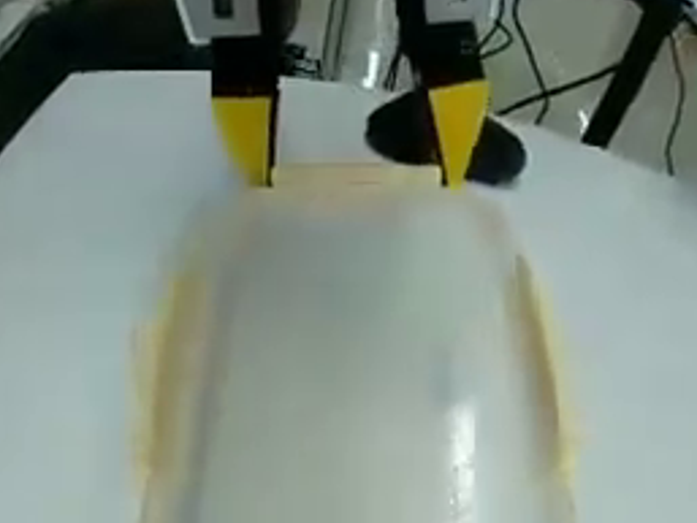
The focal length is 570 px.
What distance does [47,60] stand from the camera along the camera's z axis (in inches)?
26.22

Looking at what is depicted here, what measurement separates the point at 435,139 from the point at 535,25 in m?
2.304

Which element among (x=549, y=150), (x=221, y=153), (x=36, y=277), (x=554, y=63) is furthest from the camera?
(x=554, y=63)

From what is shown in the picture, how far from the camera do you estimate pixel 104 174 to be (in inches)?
12.74

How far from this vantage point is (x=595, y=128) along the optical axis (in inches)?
26.74

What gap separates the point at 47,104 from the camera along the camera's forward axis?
1.252 ft

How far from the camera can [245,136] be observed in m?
0.196

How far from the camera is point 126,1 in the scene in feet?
2.474

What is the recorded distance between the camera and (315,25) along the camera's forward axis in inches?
70.43

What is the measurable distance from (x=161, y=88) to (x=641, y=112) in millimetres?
2588

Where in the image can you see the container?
(359,462)

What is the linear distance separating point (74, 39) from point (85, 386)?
2.211 feet

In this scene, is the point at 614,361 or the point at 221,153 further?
the point at 221,153

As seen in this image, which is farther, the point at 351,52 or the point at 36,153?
the point at 351,52

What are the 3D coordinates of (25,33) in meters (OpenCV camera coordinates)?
(-0.422, -0.351, 0.656)

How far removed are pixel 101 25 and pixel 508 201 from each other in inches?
25.75

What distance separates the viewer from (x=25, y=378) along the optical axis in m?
0.221

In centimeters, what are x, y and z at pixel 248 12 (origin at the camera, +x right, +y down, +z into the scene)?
(-3.1, -8.4, 17.3)
